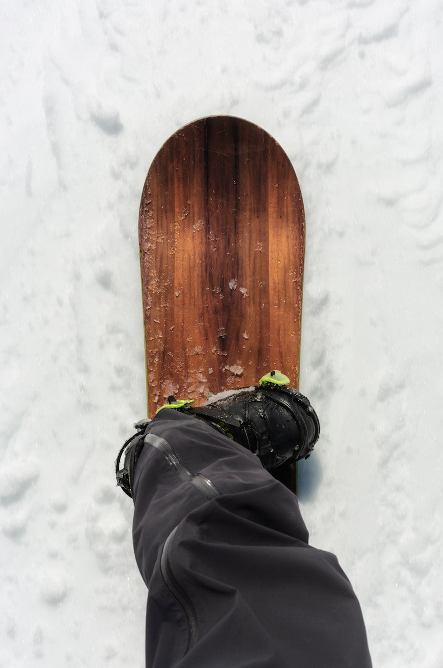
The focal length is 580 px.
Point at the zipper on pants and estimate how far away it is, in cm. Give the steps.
Position in the image: (166, 549)
Edge pixels: (165, 438), (186, 651)
Size in the image = sqrt((186 - 165)^2 + (651 - 438)^2) = 214 px
Real size: about 24.4 cm
Depth = focal length * real size / size in the image = 580 * 24.4 / 214 = 66.1 cm
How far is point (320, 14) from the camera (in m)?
1.169
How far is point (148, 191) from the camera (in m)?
1.104
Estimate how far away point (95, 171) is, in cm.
115.5
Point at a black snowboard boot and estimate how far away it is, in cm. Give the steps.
Position in the image: (246, 425)
Edge pixels: (120, 451), (315, 414)
Size in the image = sqrt((315 - 120)^2 + (451 - 414)^2) = 198 px
Real size: about 34.3 cm
Depth = focal length * real size / size in the image = 580 * 34.3 / 198 = 100.5 cm
